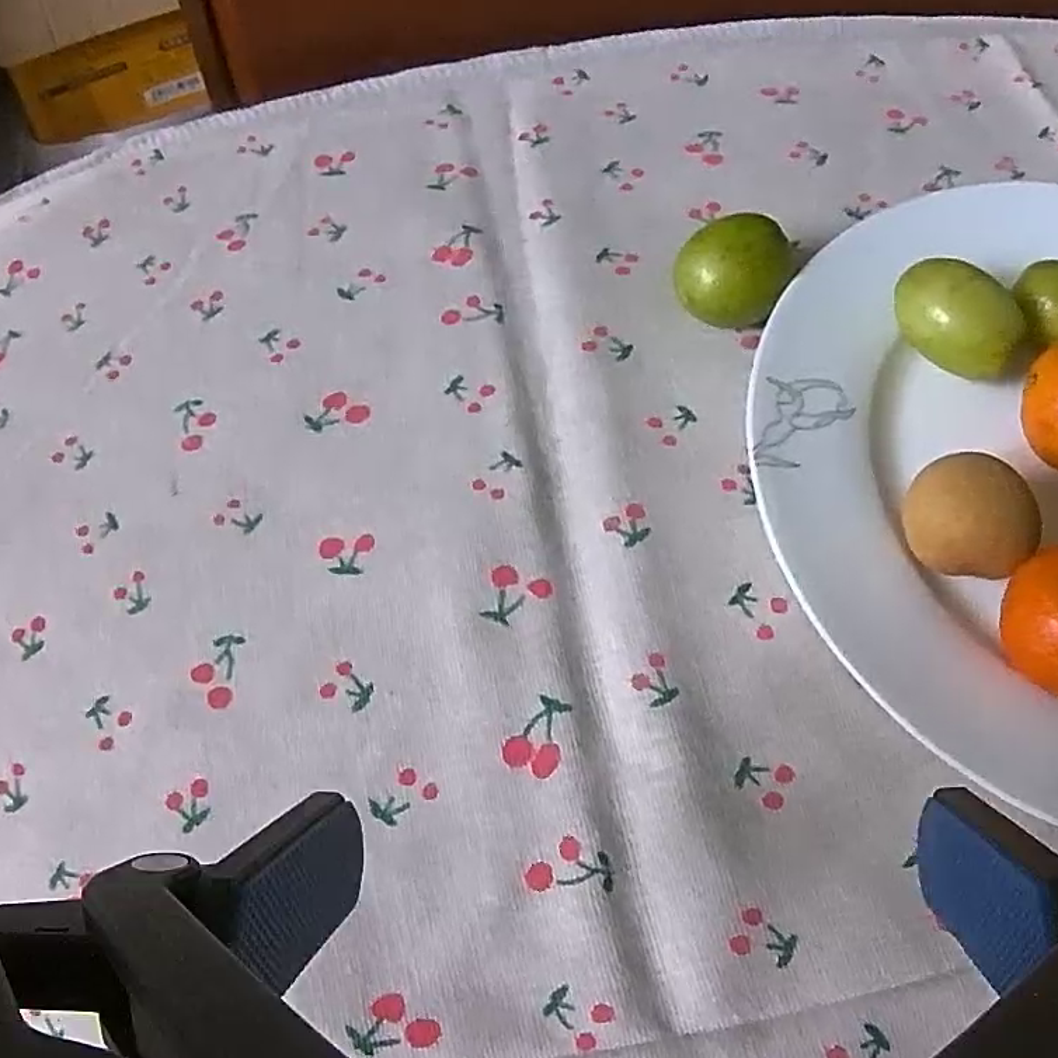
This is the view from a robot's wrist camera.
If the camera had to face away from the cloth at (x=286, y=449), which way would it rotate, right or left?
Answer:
Right
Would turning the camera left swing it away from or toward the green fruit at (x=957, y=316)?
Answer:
Away from
